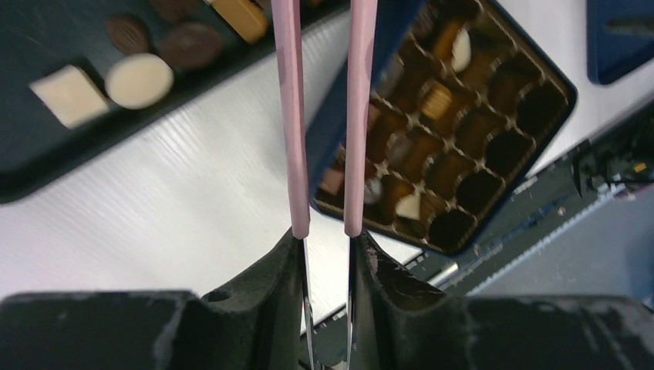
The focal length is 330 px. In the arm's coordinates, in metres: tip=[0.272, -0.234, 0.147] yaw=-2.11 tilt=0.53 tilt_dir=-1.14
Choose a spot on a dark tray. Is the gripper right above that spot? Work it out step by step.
Dark tray: pixel (475, 150)
Going straight down, the gripper lands at: (275, 137)
Offset right in the image ≈ 0.165 m
Offset up in the image ≈ -0.017 m
Image right, in the arm's axes = (cos(yaw), sin(yaw)) = (cos(-2.11), sin(-2.11)) = (-0.513, -0.858)
Image up, in the arm's axes = (-sin(yaw), cos(yaw)) = (0.858, -0.513)
Move = offset right * image right + offset up * image up = 0.165 * (-0.513, -0.858) + (-0.017) * (0.858, -0.513) = (-0.099, -0.133) m
Target = tip + move = (0.272, -0.234) + (-0.099, -0.133) = (0.173, -0.367) m
Distance to move = sqrt((-0.099)^2 + (-0.133)^2) = 0.166 m
Lined up (within 0.02 m)? 0.166 >= 0.02, so no
